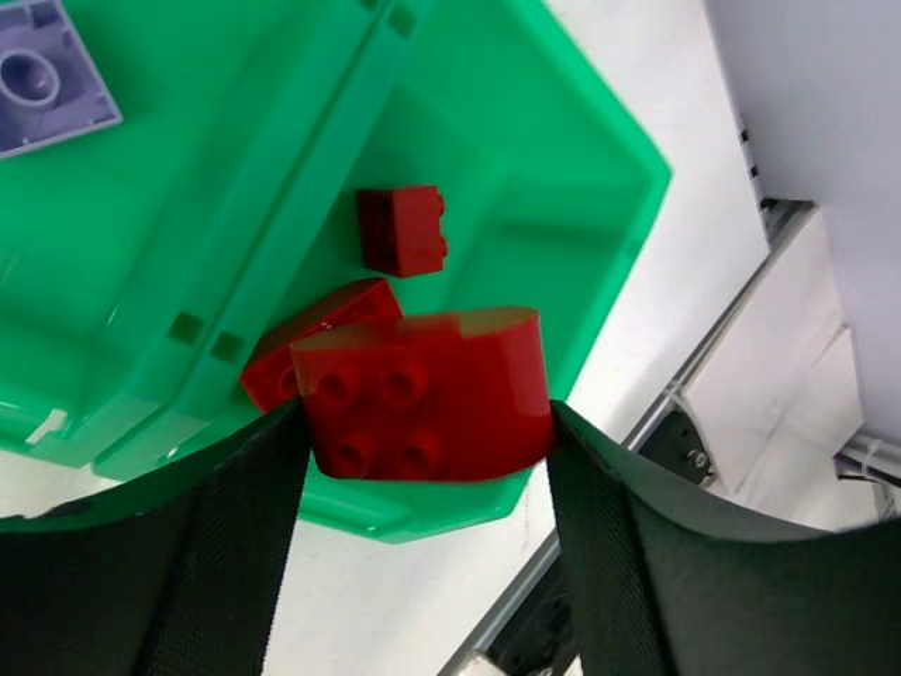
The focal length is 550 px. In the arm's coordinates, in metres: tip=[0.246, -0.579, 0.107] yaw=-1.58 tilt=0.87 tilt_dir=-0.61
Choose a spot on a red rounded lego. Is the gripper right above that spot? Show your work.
Red rounded lego: at (423, 392)
Spot straight below the gripper: (426, 406)
Gap right in the picture ≈ -0.019 m
Gap up in the picture ≈ 0.015 m
Picture right, in the arm's axes = (cos(yaw), sin(yaw)) = (cos(-1.58), sin(-1.58)) = (-0.009, -1.000)
Picture up, in the arm's axes = (-sin(yaw), cos(yaw)) = (1.000, -0.009)
Move = gap right · picture right + gap up · picture up = -0.019 · (-0.009, -1.000) + 0.015 · (1.000, -0.009) = (0.015, 0.019) m
Target = tip + move = (0.246, -0.579) + (0.015, 0.019) = (0.261, -0.560) m
Length of the move = √(0.015² + 0.019²) = 0.024 m
Lined up (within 0.02 m)? 0.024 ≥ 0.02, so no
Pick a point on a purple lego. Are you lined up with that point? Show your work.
Purple lego: at (42, 85)
Spot straight below the gripper: (426, 406)
Gap right in the picture ≈ -0.079 m
Gap up in the picture ≈ 0.082 m
Picture right, in the arm's axes = (cos(yaw), sin(yaw)) = (cos(-1.58), sin(-1.58)) = (-0.009, -1.000)
Picture up, in the arm's axes = (-sin(yaw), cos(yaw)) = (1.000, -0.009)
Move = gap right · picture right + gap up · picture up = -0.079 · (-0.009, -1.000) + 0.082 · (1.000, -0.009) = (0.083, 0.078) m
Target = tip + move = (0.246, -0.579) + (0.083, 0.078) = (0.329, -0.501) m
Length of the move = √(0.083² + 0.078²) = 0.114 m
Lined up (within 0.02 m)? 0.114 ≥ 0.02, so no
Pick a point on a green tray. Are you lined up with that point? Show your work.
Green tray: at (577, 169)
Spot straight below the gripper: (426, 406)
Gap right in the picture ≈ 0.082 m
Gap up in the picture ≈ 0.069 m
Picture right, in the arm's axes = (cos(yaw), sin(yaw)) = (cos(-1.58), sin(-1.58)) = (-0.009, -1.000)
Picture up, in the arm's axes = (-sin(yaw), cos(yaw)) = (1.000, -0.009)
Move = gap right · picture right + gap up · picture up = 0.082 · (-0.009, -1.000) + 0.069 · (1.000, -0.009) = (0.068, -0.083) m
Target = tip + move = (0.246, -0.579) + (0.068, -0.083) = (0.314, -0.662) m
Length of the move = √(0.068² + (-0.083)²) = 0.107 m
Lined up (within 0.02 m)? 0.107 ≥ 0.02, so no
